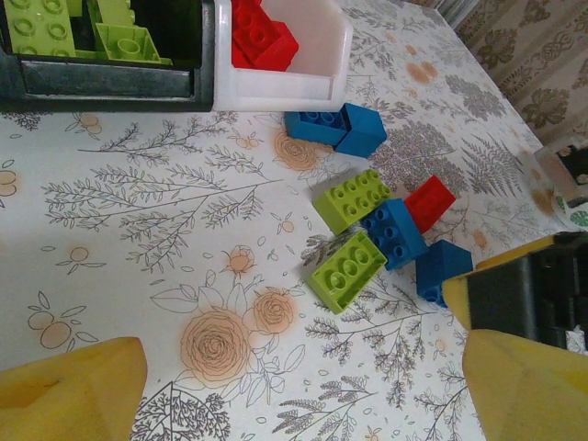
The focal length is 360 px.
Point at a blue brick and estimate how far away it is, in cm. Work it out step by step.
Pixel: (325, 128)
Endpoints: (287, 129), (347, 128)
Apparent size = √((347 − 287)² + (129 − 128)²) = 60 px
True size ≈ 5.3 cm
Depth = focal length × true size / apparent size = 360 × 5.3 / 60 = 31.8 cm
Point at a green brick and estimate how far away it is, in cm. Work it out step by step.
Pixel: (342, 277)
Endpoints: (332, 255), (363, 288)
Apparent size = √((363 − 332)² + (288 − 255)²) = 45 px
True size ≈ 3.2 cm
Depth = focal length × true size / apparent size = 360 × 3.2 / 45 = 25.6 cm
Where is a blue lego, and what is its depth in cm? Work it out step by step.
Pixel: (392, 231)
Endpoints: (378, 205), (409, 261)
Apparent size = √((409 − 378)² + (261 − 205)²) = 64 px
True size ≈ 4.9 cm
Depth = focal length × true size / apparent size = 360 × 4.9 / 64 = 27.6 cm
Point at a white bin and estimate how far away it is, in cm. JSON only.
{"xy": [313, 82], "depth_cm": 29.0}
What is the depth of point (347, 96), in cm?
38.2
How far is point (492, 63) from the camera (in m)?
0.658
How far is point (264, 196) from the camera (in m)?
0.266
